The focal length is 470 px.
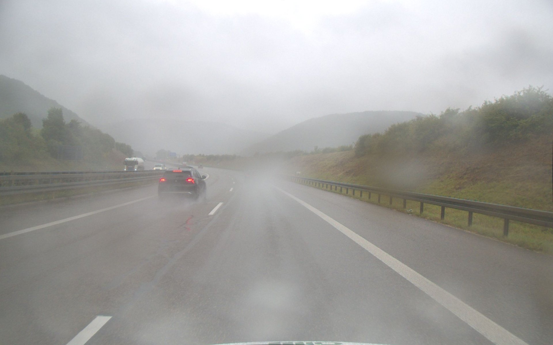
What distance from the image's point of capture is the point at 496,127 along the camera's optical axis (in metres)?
26.8

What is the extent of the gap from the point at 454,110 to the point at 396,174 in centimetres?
706

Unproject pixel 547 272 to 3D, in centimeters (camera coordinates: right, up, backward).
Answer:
(403, -149, -703)

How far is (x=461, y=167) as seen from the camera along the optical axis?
88.4ft

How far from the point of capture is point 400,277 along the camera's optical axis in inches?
274

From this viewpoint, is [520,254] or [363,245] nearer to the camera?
[520,254]

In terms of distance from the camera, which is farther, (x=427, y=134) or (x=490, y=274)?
(x=427, y=134)

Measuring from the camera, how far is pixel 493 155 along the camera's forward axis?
26.3 metres

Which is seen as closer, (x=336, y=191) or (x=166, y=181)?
(x=166, y=181)

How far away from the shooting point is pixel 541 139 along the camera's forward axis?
23631mm

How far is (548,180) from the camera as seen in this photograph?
1790 centimetres

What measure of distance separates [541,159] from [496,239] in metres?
12.3

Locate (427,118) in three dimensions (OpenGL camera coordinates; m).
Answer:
(12.49, 4.21, -39.66)

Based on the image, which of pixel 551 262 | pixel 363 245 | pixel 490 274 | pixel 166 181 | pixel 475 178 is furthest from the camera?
pixel 475 178

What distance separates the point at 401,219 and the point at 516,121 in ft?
48.5

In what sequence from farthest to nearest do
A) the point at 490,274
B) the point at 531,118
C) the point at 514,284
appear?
the point at 531,118 → the point at 490,274 → the point at 514,284

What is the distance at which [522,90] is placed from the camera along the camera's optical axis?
27.0 meters

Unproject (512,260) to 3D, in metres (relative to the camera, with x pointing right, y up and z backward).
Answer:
(4.12, -1.53, -8.27)

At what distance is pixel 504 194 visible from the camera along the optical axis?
753 inches

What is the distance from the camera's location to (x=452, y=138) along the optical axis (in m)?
34.5

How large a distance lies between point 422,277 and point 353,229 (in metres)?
5.44

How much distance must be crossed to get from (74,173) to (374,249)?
2556cm

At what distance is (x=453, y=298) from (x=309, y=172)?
56219mm
